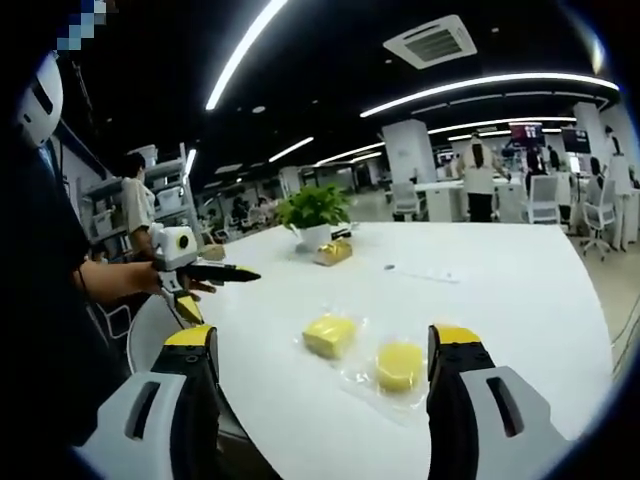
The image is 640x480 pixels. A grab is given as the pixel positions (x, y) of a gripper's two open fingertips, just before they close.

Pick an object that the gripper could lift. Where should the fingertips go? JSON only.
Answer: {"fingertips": [[371, 371], [427, 367]]}

